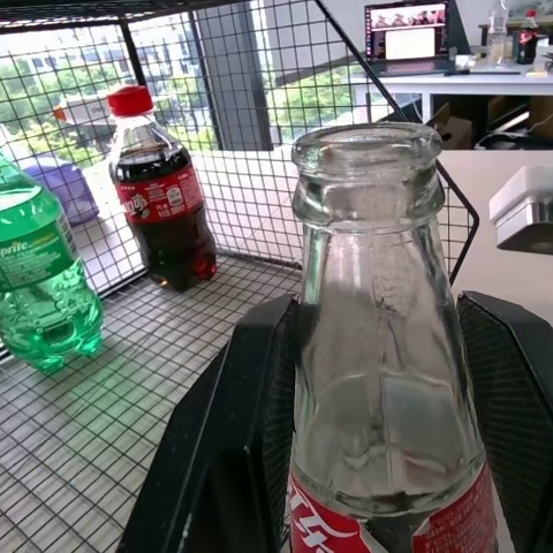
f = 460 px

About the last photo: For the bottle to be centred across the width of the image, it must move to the left.
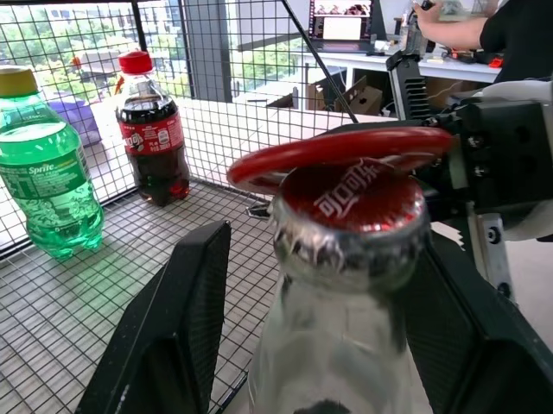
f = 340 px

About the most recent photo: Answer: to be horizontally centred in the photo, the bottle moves right.
